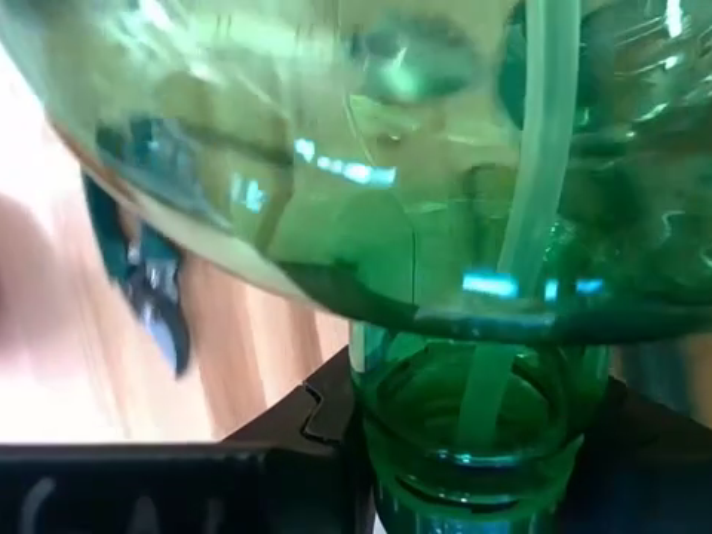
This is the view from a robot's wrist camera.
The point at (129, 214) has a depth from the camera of 33.2 centimeters.
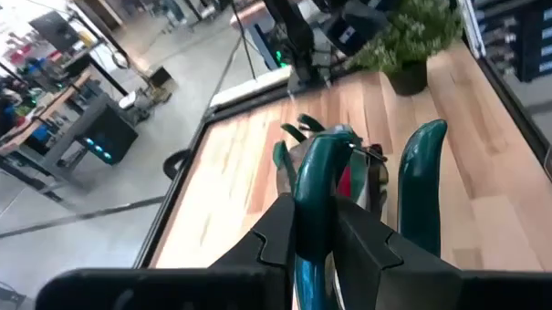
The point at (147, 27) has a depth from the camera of 585.7 centimeters.
